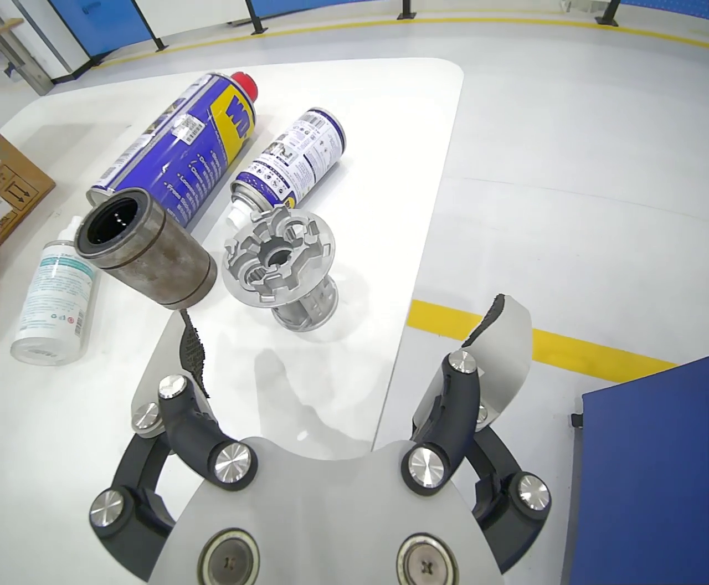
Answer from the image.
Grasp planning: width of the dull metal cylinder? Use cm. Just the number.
5

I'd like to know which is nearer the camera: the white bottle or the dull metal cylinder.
dull metal cylinder

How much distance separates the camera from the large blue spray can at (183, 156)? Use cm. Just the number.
20

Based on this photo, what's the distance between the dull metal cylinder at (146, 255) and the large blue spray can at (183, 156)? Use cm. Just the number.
10

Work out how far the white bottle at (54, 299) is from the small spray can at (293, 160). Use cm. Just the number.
20

